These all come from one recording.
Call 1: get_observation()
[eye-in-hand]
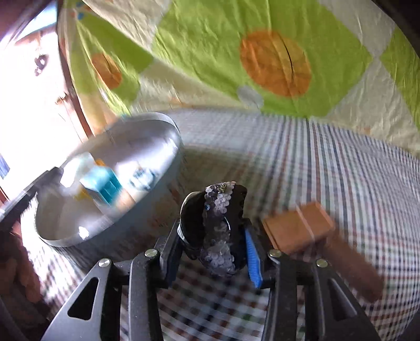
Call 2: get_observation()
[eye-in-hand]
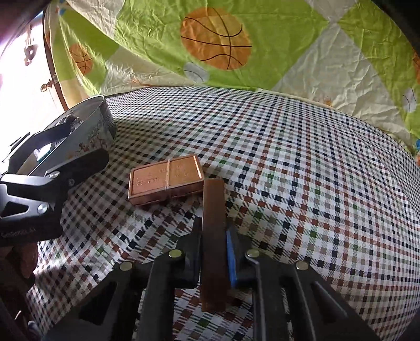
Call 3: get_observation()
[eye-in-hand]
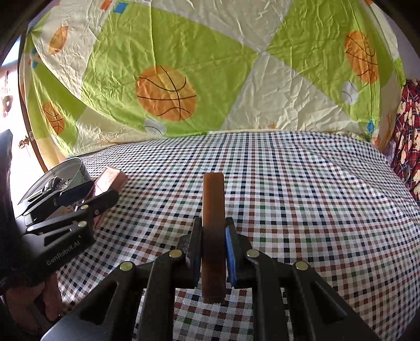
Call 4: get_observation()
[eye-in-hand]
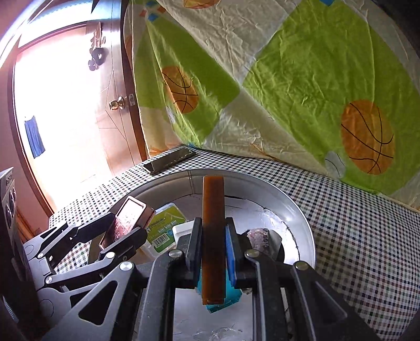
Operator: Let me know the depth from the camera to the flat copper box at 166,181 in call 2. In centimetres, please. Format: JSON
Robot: {"estimate_cm": 14.3}
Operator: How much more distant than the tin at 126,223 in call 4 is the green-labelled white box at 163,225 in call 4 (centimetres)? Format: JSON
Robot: {"estimate_cm": 4.8}
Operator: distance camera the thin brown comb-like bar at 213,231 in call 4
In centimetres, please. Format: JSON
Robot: {"estimate_cm": 10.6}
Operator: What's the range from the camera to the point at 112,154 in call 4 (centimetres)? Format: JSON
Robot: {"estimate_cm": 99.4}
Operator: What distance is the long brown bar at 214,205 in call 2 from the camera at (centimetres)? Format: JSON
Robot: {"estimate_cm": 11.6}
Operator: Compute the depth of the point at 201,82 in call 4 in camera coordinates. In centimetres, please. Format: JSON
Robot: {"estimate_cm": 38.8}
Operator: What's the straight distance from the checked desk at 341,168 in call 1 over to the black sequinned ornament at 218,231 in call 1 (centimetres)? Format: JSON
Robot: {"estimate_cm": 23.4}
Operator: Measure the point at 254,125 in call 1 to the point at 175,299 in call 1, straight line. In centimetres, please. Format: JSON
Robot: {"estimate_cm": 32.6}
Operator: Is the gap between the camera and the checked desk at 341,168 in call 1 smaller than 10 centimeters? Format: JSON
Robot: {"estimate": false}
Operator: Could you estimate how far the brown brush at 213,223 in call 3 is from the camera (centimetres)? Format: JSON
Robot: {"estimate_cm": 10.9}
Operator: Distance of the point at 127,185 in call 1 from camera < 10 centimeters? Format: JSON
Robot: {"estimate": false}
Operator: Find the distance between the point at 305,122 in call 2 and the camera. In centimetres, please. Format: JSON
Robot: {"estimate_cm": 23.2}
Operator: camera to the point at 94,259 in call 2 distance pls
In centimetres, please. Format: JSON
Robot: {"estimate_cm": 10.8}
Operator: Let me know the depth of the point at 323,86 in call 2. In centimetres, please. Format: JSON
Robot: {"estimate_cm": 24.0}
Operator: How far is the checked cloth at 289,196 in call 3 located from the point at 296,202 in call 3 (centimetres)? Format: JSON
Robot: {"estimate_cm": 1.4}
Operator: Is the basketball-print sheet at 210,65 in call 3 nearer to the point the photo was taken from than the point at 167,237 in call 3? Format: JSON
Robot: {"estimate": false}
